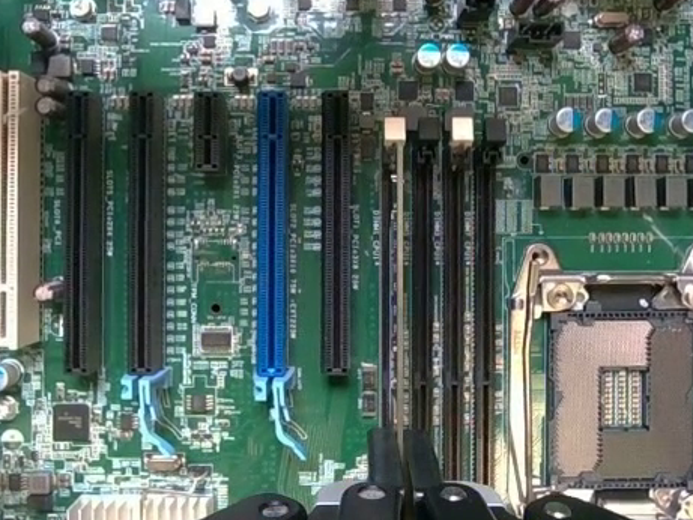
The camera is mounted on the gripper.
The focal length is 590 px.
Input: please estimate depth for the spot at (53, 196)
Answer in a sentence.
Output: In this image, the depth of the spot at (53, 196) is roughly 7.7 inches.
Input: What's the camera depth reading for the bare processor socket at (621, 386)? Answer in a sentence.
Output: From where the picture was taken, the bare processor socket at (621, 386) is about 7.8 inches away.
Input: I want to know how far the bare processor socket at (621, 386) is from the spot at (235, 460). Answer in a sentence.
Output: The actual distance between the bare processor socket at (621, 386) and the spot at (235, 460) is close to 5.2 inches.
